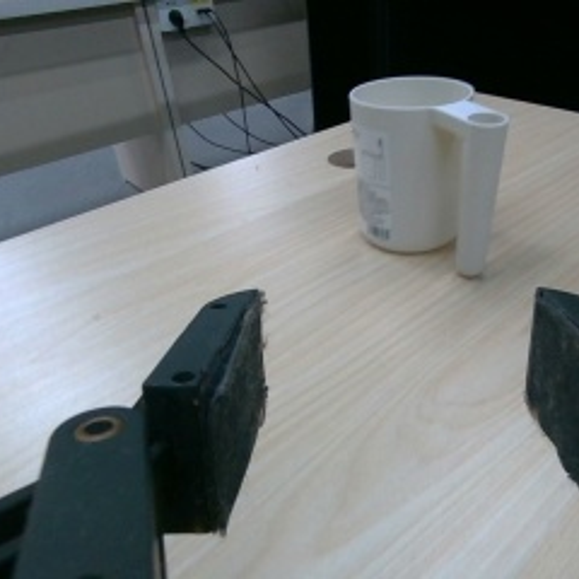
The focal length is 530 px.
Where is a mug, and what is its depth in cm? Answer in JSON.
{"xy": [413, 162], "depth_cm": 30.5}
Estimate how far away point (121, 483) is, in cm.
5.7
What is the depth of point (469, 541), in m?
0.189
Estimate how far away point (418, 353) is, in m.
0.271
